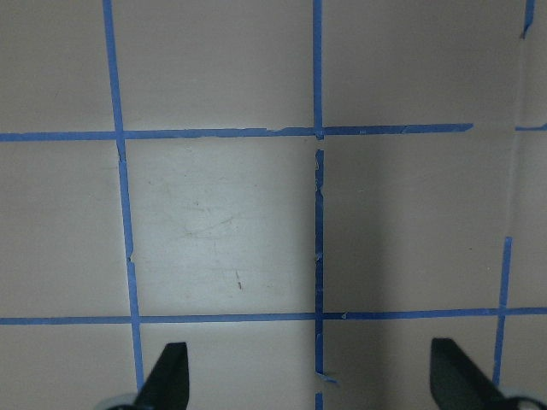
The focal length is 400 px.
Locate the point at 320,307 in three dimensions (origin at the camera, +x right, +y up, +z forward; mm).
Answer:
(58, -132, 520)

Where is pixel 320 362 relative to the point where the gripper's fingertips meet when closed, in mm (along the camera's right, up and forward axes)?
(48, -153, 374)

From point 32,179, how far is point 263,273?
0.309 metres

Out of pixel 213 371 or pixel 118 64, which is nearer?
pixel 118 64

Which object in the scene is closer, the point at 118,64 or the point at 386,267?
the point at 118,64

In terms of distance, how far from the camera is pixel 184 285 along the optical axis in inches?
20.26

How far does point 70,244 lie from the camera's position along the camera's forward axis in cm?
50.4

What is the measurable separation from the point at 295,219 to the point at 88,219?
0.260 metres

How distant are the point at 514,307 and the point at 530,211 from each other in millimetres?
129

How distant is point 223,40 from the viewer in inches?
18.12

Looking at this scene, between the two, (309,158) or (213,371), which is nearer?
(309,158)

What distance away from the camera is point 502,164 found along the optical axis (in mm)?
487

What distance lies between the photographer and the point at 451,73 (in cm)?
46.8

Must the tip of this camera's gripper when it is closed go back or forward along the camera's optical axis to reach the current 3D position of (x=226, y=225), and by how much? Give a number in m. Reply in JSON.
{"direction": "forward", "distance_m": 0.340}

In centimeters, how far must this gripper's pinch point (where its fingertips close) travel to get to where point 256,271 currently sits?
35.4

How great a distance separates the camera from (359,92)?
1.546ft

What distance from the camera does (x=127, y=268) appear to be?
0.510 meters

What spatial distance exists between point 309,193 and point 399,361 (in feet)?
0.858

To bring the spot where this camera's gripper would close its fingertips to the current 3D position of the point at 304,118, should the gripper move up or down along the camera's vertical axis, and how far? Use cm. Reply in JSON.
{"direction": "up", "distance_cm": 16.4}

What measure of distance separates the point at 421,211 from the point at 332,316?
178mm

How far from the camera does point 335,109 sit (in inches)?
18.69

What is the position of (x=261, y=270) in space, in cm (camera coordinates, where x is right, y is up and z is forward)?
(-1.8, -8.2, 51.1)

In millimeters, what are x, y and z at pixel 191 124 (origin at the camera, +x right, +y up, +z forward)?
(-101, 99, 477)

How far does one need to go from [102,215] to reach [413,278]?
404 mm

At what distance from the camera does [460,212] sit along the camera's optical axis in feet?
1.634
